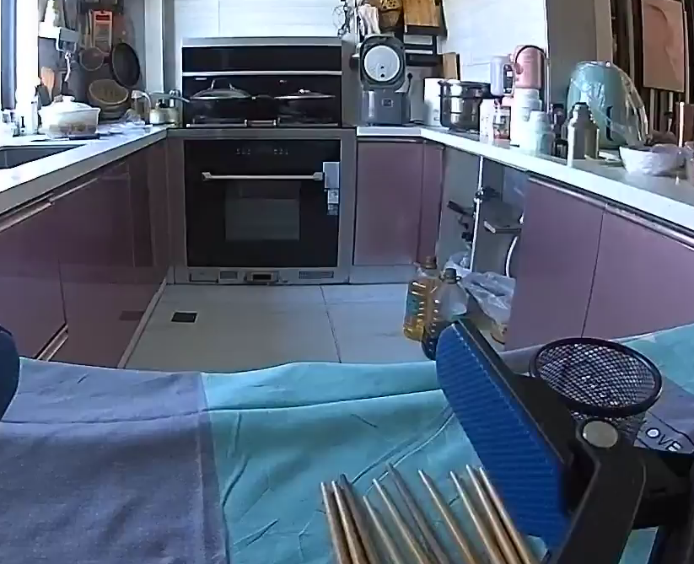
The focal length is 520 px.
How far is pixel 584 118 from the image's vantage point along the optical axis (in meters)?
1.358

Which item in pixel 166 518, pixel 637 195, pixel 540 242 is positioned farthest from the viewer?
pixel 540 242

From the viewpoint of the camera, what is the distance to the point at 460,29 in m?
2.490

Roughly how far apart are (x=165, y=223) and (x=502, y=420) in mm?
2431

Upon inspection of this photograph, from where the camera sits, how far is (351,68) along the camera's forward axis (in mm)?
2630

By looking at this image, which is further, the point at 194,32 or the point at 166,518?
the point at 194,32

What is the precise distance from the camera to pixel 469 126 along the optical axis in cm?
214.4

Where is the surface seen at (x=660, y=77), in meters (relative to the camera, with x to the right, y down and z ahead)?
(2.401, -1.288, 3.097)

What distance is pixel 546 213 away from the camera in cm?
135.5

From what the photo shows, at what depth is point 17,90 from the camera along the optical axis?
184.4cm

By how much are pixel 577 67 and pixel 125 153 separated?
1.625 meters

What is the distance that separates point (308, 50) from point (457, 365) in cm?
275.0

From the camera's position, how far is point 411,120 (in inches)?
101.42

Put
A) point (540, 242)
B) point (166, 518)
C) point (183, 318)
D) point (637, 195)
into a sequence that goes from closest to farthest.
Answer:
point (166, 518), point (637, 195), point (540, 242), point (183, 318)

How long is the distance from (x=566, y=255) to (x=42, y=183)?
123.7cm

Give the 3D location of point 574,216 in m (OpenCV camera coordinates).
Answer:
(0.574, -0.134, 1.204)

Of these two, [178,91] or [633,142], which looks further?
[178,91]

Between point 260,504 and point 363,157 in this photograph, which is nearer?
point 260,504

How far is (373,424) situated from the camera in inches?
14.40

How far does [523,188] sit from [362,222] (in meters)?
1.078

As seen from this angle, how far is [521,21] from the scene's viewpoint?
1851mm

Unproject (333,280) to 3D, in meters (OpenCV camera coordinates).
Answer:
(-0.067, -0.009, 2.605)

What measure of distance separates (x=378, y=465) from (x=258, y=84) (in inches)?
97.72
